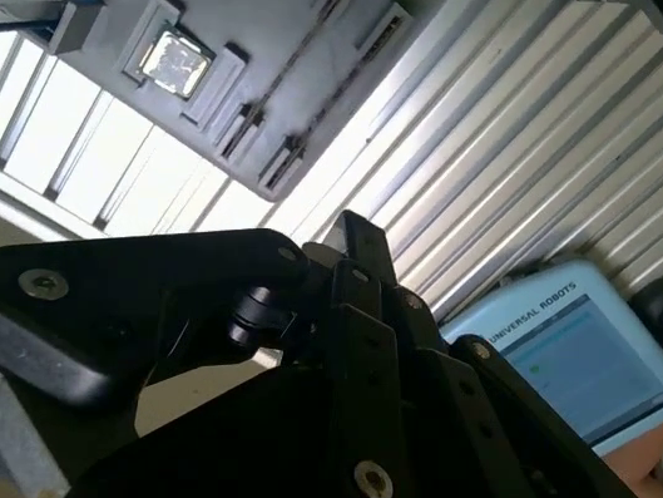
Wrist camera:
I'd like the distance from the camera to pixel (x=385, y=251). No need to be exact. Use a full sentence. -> In this image, the depth of pixel (x=385, y=251) is roughly 147 millimeters.
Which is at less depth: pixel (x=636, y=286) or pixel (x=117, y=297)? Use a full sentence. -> Comparing how far pixel (x=636, y=286) and pixel (x=117, y=297) are from the camera, the nearer is pixel (x=117, y=297).
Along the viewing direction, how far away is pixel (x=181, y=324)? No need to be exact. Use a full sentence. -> Pixel (x=181, y=324) has a depth from the camera of 94 millimeters.
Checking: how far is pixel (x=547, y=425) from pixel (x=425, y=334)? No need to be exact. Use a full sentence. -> As the crow flies, pixel (x=547, y=425) to pixel (x=425, y=334) is 31 millimeters.
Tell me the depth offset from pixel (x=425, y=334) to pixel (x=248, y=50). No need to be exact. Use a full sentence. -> The front-to-back separation from pixel (x=425, y=334) back to pixel (x=248, y=50) is 208 millimeters.
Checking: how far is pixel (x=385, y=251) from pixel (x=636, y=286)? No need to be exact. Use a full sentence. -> The direct distance between pixel (x=385, y=251) and pixel (x=636, y=286) works out to 371 millimeters.
